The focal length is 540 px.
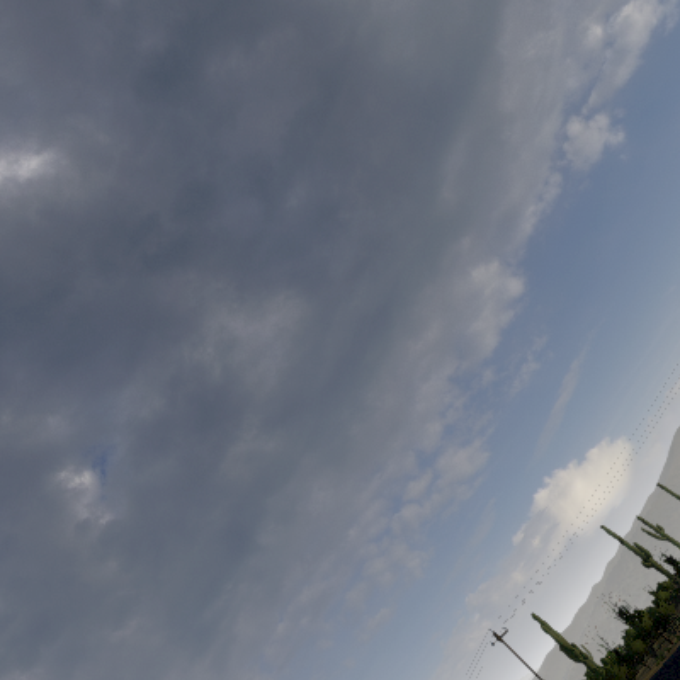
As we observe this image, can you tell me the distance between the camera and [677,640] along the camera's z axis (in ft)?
107

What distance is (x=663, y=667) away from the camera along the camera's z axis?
1212 inches

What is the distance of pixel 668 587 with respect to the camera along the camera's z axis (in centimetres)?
6380

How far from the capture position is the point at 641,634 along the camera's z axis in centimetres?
4424

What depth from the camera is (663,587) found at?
64.7 m
